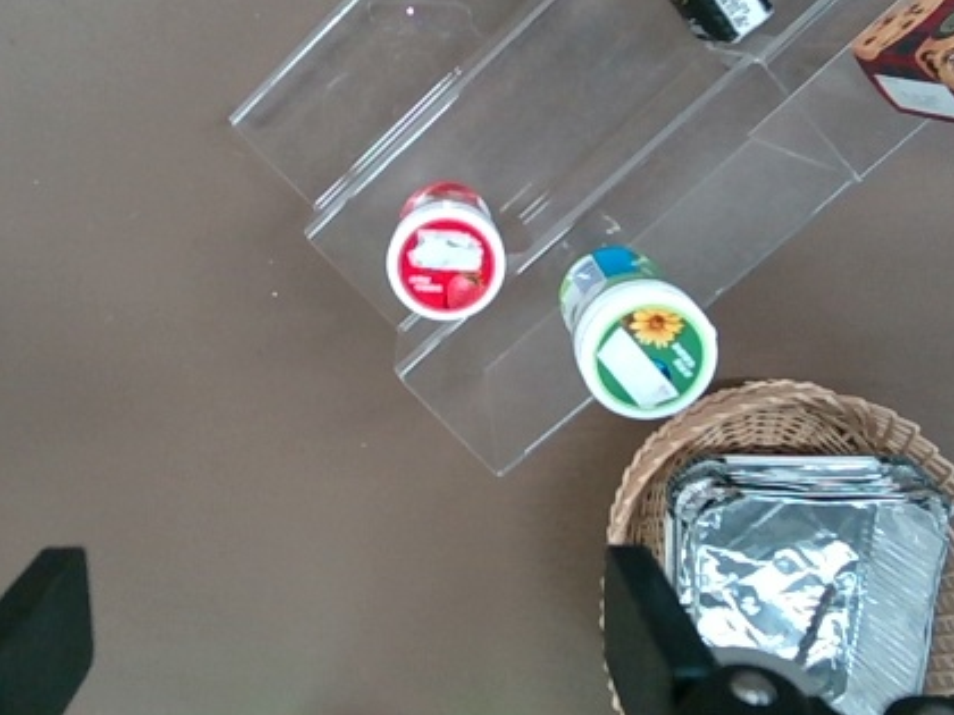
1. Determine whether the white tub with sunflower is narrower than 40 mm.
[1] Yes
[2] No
2
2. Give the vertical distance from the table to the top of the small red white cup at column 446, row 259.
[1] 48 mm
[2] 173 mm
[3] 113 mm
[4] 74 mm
2
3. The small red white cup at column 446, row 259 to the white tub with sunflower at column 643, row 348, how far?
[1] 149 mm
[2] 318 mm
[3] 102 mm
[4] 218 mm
3
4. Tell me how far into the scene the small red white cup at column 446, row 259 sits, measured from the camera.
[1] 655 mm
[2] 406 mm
2
